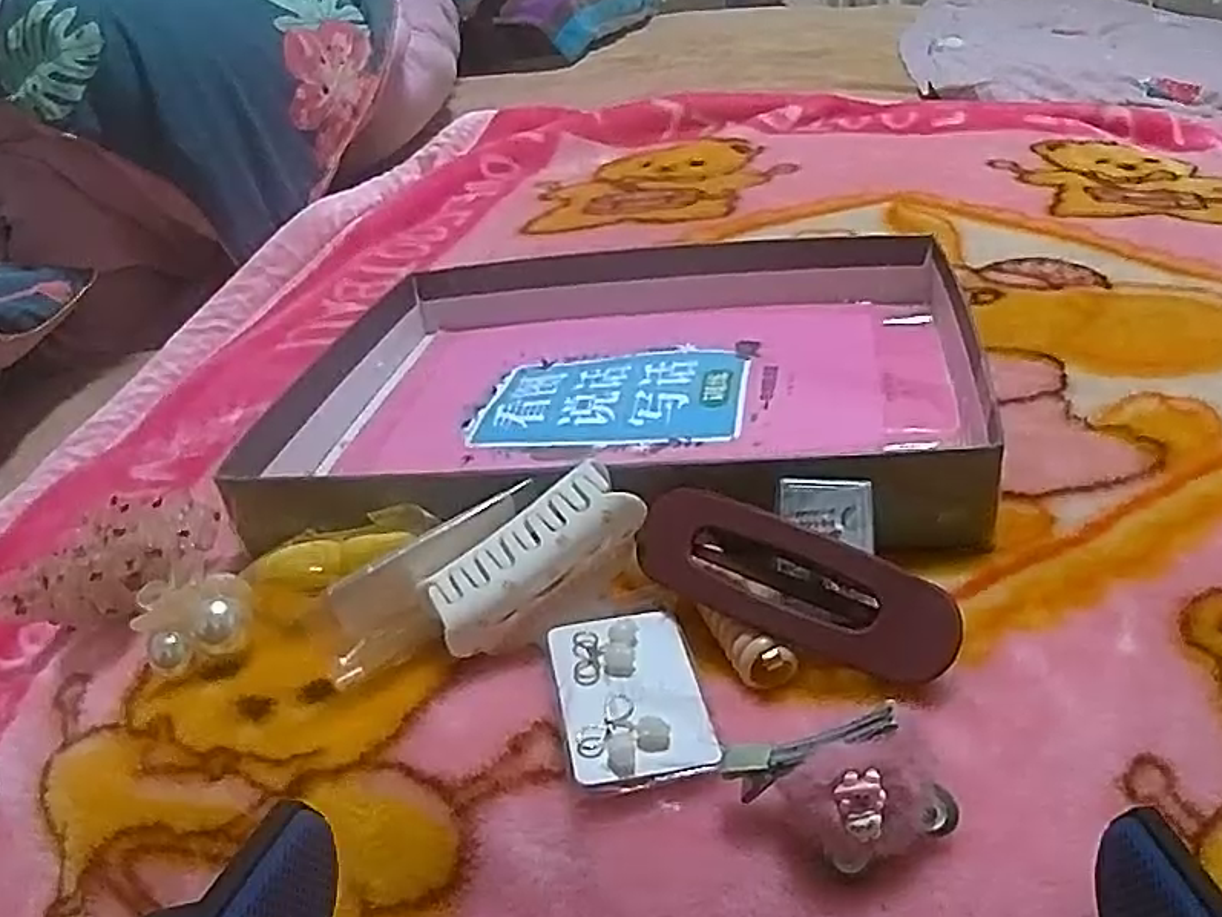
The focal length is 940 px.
Should a rope on the maroon barrette be pulled rightwards to centre it in the frame?
Options: no | yes
no
If the fuzzy pink clip were pulled directly toward the earring card seen at column 632, row 712, would it move to the right or left in the image?
Options: right | left
left
Seen by the camera, which item is not farther right, the fuzzy pink clip or the earring card seen at column 632, row 712?
Options: the earring card | the fuzzy pink clip
the earring card
If this photo were flipped upside down, would the fuzzy pink clip appear below the maroon barrette?
Options: yes | no
no
Sliding the maroon barrette straight sideways out of the frame, which way is the shorter trip, right or left?
Options: left | right
right
